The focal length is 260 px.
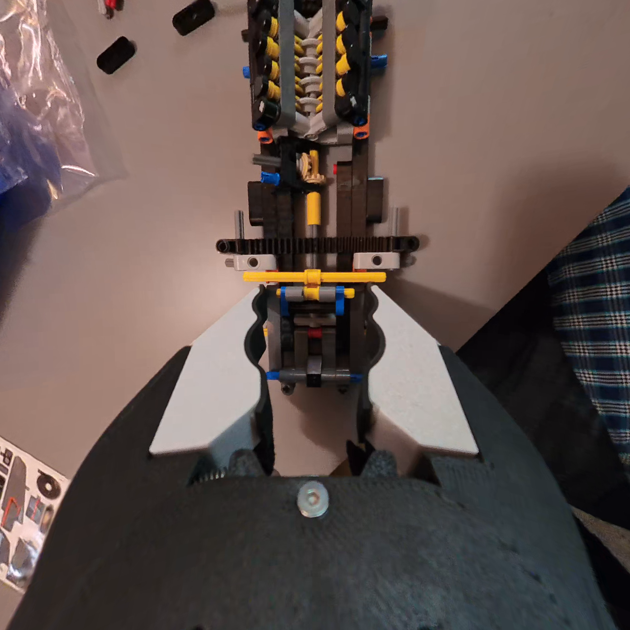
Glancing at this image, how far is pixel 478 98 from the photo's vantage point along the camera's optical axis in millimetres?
129

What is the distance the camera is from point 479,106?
0.130 meters

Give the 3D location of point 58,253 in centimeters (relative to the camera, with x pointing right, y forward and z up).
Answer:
(-17.5, 18.0, 4.2)

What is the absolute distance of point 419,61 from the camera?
130 millimetres

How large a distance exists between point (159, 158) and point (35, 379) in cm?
19.2

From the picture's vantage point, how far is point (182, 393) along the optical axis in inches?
2.92

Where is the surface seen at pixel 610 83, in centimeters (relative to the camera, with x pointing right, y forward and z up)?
(13.4, 12.0, 10.5)

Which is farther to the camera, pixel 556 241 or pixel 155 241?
pixel 155 241

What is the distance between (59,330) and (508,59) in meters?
0.313

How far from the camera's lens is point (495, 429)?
65mm

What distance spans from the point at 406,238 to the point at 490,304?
0.061 metres

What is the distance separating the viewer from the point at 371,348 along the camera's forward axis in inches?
4.09

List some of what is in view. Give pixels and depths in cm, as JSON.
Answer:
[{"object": "long lego chassis", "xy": [312, 211], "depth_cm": 14.0}, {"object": "sticker sheet", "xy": [24, 511], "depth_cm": 22.9}]

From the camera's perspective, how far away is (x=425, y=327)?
15.2 cm

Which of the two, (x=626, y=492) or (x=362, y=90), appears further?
(x=626, y=492)

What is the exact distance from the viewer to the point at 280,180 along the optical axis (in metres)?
0.131

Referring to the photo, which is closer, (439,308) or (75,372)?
(439,308)

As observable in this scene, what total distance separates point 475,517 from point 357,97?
0.142 metres
